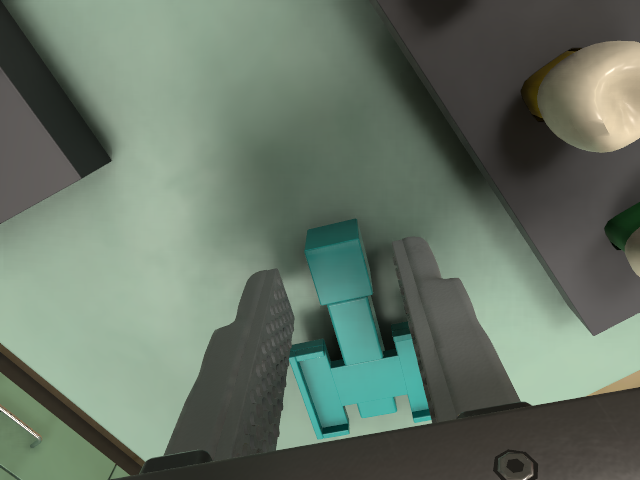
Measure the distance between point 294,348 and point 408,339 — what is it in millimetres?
40

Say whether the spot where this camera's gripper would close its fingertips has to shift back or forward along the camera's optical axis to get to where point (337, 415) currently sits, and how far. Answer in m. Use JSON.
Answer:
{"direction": "forward", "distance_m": 0.024}

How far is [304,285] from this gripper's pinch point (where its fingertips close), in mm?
27

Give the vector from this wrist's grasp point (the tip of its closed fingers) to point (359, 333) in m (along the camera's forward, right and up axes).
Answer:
(0.009, 0.007, -0.019)

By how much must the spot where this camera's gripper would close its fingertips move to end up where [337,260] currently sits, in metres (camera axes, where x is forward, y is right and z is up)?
(-0.001, -0.001, 0.007)

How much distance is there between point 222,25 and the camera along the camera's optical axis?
0.14 meters

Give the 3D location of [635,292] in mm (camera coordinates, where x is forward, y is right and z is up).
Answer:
(151, 100, -17)

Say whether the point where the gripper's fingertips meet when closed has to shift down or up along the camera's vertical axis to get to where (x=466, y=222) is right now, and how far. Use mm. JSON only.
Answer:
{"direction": "up", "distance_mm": 19}

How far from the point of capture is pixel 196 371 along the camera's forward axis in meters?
0.19

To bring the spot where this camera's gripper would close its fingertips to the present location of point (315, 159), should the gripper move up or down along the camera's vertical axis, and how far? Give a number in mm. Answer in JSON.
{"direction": "up", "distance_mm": 40}

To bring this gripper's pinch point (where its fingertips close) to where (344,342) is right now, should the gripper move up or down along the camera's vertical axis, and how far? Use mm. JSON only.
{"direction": "down", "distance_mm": 22}

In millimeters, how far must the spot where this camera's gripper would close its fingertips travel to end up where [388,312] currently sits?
36

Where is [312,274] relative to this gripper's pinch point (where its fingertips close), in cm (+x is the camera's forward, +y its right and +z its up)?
(0.1, -0.9, 0.2)

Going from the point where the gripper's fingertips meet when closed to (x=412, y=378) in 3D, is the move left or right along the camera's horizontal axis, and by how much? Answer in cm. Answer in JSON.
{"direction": "right", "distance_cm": 2.6}

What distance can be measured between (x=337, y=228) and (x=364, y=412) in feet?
0.23

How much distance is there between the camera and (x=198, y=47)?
143 mm

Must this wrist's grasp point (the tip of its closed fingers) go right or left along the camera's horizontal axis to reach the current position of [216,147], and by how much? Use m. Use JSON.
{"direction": "left", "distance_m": 0.041}

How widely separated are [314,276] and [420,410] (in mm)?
67

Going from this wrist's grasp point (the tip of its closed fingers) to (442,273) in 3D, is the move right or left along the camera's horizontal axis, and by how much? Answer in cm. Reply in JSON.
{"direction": "right", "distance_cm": 3.8}

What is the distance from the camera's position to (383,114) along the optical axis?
149mm
